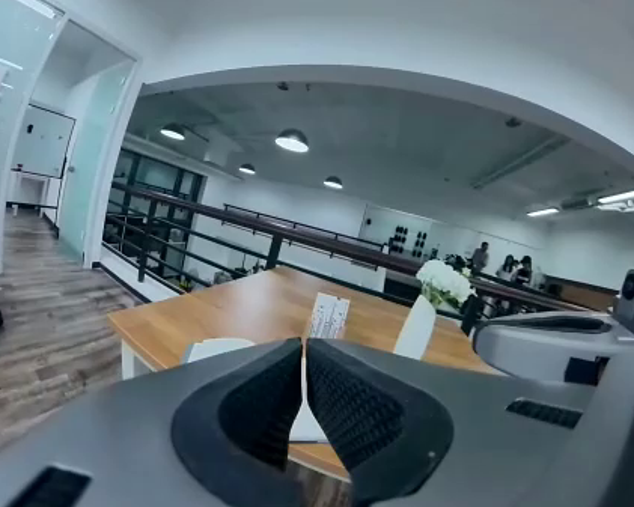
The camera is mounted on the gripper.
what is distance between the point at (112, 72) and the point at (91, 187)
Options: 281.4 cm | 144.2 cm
144.2 cm
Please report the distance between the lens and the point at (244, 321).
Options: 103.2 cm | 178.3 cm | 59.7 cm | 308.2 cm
59.7 cm
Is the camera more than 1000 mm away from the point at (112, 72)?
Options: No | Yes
Yes
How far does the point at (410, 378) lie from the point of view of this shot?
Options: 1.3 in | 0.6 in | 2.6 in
2.6 in
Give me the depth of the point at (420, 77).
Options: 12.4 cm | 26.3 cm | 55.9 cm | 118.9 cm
118.9 cm
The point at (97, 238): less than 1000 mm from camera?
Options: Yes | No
No
